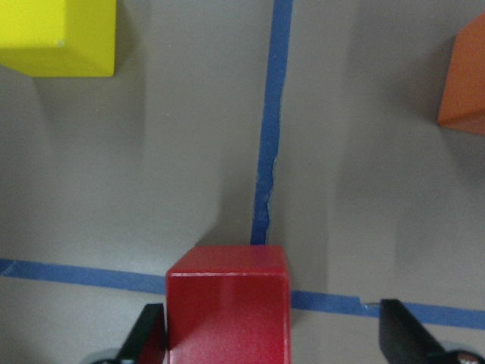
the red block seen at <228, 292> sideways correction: left 0.7 in
